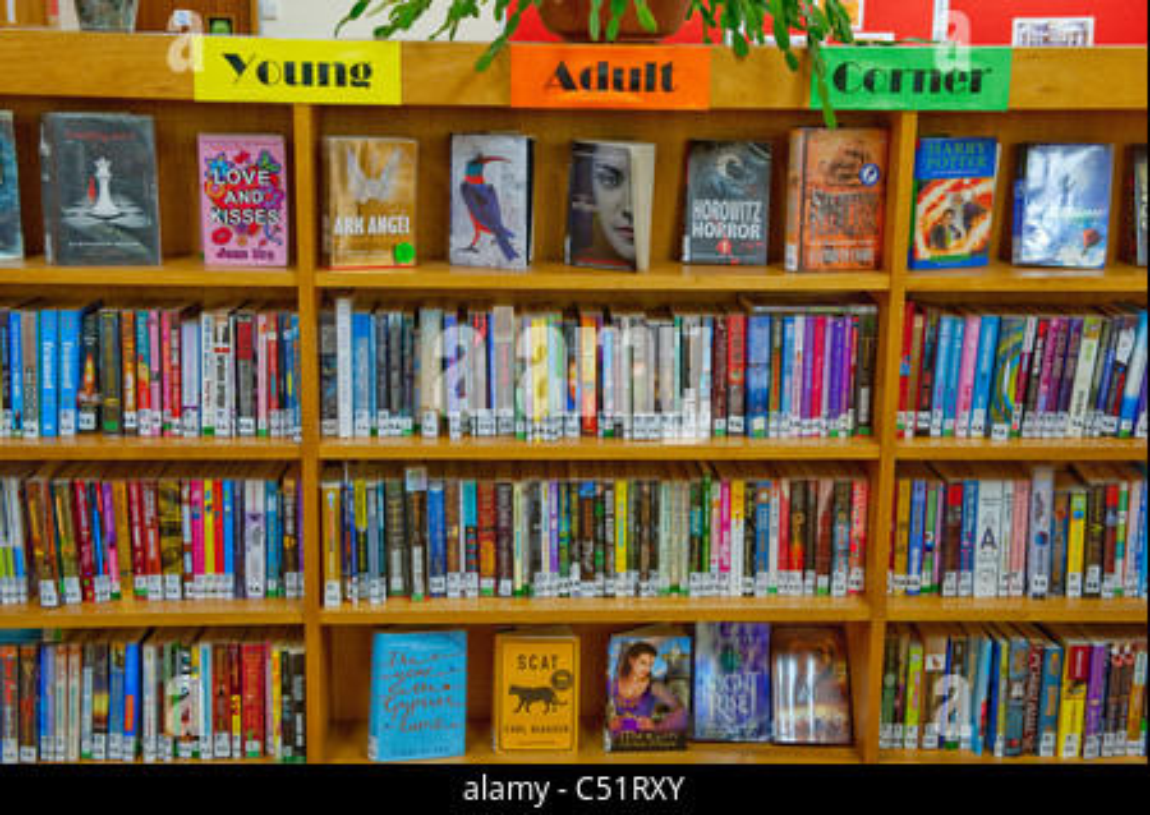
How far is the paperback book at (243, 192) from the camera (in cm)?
231.8
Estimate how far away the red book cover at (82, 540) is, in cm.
242.8
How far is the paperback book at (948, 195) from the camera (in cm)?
238.5
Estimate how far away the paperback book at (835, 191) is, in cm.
236.7
